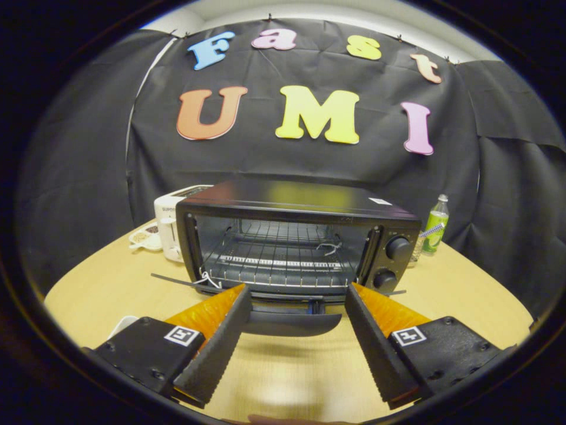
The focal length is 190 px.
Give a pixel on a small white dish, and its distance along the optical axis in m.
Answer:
(145, 237), 0.434 m

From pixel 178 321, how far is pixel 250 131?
76.5 centimetres

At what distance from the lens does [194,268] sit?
25.8 cm

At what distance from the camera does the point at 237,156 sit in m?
0.713

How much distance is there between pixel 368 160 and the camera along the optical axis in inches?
27.46

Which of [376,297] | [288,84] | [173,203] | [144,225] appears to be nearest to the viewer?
[376,297]

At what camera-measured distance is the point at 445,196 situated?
0.389 meters

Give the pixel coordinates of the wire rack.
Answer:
(277,260)

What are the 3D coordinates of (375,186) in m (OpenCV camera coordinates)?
(0.385, -0.126, 0.720)

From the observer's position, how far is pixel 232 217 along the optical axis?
22.7 centimetres

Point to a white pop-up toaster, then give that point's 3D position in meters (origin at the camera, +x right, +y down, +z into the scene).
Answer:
[168,222], at (-0.233, 0.021, 0.332)

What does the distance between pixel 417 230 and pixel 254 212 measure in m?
0.219

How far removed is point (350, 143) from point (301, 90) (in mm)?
358

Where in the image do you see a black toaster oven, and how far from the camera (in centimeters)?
(295, 203), 24.8 centimeters

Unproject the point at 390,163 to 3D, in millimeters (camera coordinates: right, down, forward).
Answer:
(445, -243, 682)

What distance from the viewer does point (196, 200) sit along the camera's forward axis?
0.783 ft

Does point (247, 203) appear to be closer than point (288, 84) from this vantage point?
Yes

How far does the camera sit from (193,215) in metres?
0.230

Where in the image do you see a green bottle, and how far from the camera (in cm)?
(435, 227), 35.6 cm

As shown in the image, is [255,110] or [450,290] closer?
[450,290]

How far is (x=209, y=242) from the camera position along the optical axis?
298 mm

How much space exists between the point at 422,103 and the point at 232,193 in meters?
1.003
